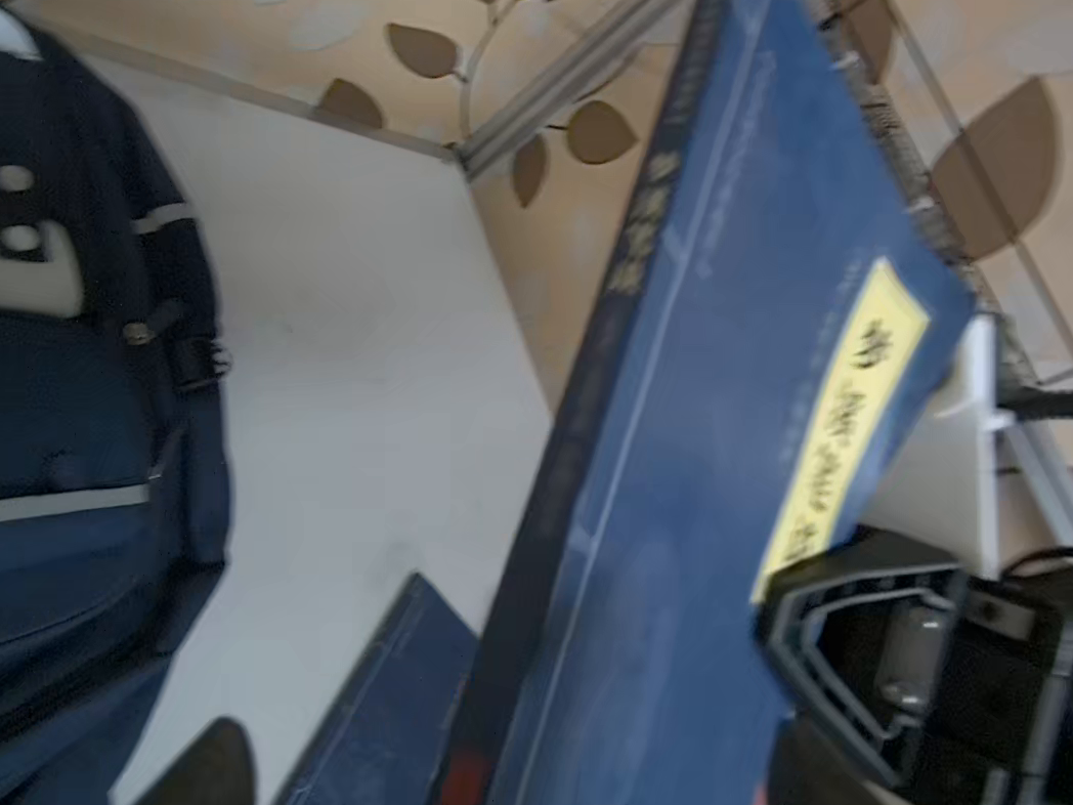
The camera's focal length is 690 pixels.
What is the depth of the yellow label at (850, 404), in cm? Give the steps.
Physical span ~ 8.5 cm
Edge pixels: (777, 571), (903, 286)
Span in the image = sqrt((903 - 777)**2 + (571 - 286)**2) = 312 px
Depth = focal length * physical span / span in the image = 690 * 8.5 / 312 = 18.8 cm
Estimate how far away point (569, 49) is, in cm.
79.3
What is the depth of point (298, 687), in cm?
44.3
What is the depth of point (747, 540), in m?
0.160
